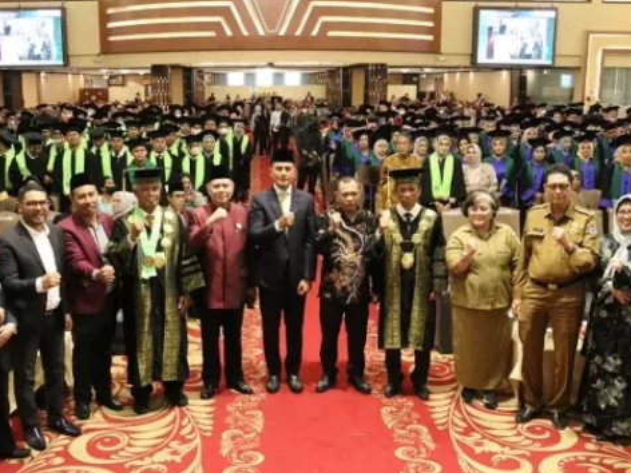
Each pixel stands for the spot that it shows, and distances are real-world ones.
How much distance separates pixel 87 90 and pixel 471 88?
1568 centimetres

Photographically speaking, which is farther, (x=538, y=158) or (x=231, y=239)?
(x=538, y=158)

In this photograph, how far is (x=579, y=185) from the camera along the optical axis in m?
7.95

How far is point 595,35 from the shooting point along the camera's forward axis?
22883mm

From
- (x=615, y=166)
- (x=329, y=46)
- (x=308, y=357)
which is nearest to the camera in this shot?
(x=308, y=357)

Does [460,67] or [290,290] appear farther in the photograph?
[460,67]

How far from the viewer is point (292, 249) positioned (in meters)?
4.90

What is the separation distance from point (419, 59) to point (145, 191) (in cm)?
1874

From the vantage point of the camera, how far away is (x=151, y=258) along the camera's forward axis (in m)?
4.48

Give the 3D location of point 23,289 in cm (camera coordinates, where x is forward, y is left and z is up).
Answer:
(384, 159, -29)

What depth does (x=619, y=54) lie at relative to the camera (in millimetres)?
23373

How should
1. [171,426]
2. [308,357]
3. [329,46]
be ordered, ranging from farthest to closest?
[329,46]
[308,357]
[171,426]

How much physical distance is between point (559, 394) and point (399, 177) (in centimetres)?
175

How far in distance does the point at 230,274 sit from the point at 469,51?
1952cm

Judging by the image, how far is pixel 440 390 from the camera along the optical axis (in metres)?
5.19

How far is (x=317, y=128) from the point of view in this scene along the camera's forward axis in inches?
539

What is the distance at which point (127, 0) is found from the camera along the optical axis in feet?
69.5

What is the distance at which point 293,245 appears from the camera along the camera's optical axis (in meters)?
4.91

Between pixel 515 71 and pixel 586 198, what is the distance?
17874 millimetres

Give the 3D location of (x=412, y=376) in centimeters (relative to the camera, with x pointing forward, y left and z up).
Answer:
(514, -69, -100)

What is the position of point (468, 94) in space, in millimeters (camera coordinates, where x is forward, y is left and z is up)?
(28196, -5977, 5570)

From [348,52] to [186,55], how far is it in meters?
4.75

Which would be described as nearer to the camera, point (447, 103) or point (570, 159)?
point (570, 159)
